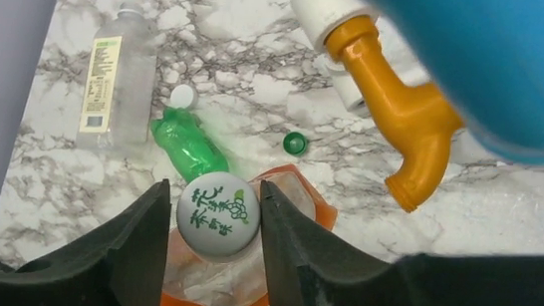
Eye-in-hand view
If the orange fitting is dragged toward the white cap at (218, 206), which side of the orange fitting leads, right or left?
=> left
Scanning the camera image from right to left, does the green cap at (296, 143) show up later than the gripper?
=> no
If the camera turned toward the orange fitting and badly overshot, from which edge of the view would the orange fitting leave, right or left?
=> left
Rebuilding this photo as paper cutout layers, should the green cap at (296, 143) be placed behind the orange fitting?
=> yes
If the orange fitting were perfectly sharp in this shot, would any blur on the green cap at (296, 143) come from it being behind the focus or in front of the focus?
=> behind the focus
